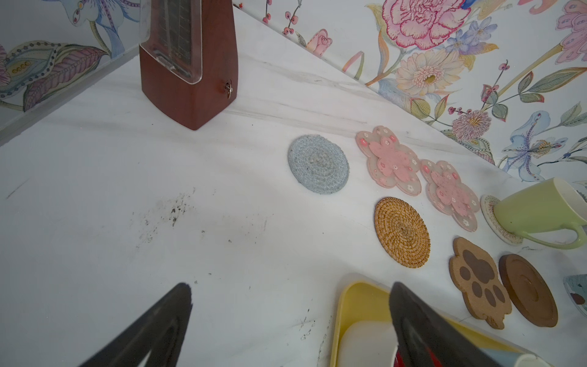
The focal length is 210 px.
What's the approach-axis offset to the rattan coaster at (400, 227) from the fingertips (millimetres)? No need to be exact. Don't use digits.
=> two hundred millimetres
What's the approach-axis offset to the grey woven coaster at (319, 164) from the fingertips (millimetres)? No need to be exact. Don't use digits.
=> two hundred forty-four millimetres
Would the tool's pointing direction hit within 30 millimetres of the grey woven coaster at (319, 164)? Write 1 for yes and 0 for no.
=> 0
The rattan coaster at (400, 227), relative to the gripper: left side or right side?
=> right
